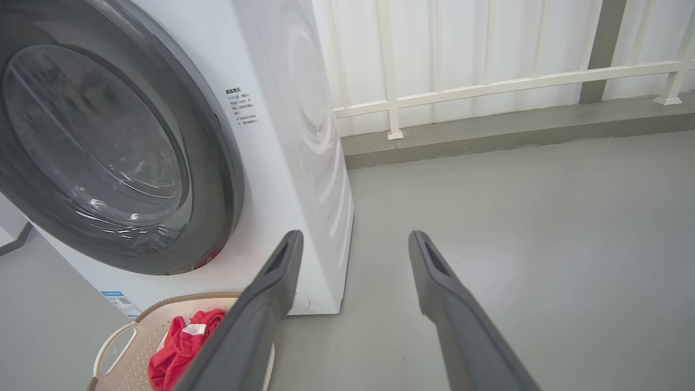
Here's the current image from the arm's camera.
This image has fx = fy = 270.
<question>Depth of point x=73, y=151 from the viewer? Tell me briefly.</question>
<answer>Its depth is about 46.1 centimetres.</answer>
<question>Is it point x=532, y=46 or point x=182, y=169 that's closer to the camera? Tell me briefly.</question>
<answer>Point x=182, y=169, it seems.</answer>
<question>nearer the camera? point x=541, y=372 or point x=340, y=199
Tell me briefly.</question>
<answer>Point x=541, y=372, I think.</answer>
<question>How far off is point x=73, y=151 from point x=182, y=169? Tell me briefly.</question>
<answer>26.0 centimetres or so.</answer>
<question>What's the camera's distance to point x=427, y=146? Tell me briefly.</question>
<answer>It's roughly 111.2 centimetres from the lens.</answer>
<question>At what distance from the camera does point x=444, y=31 appear? Tell me briefly.</question>
<answer>Somewhere near 104.9 centimetres.</answer>
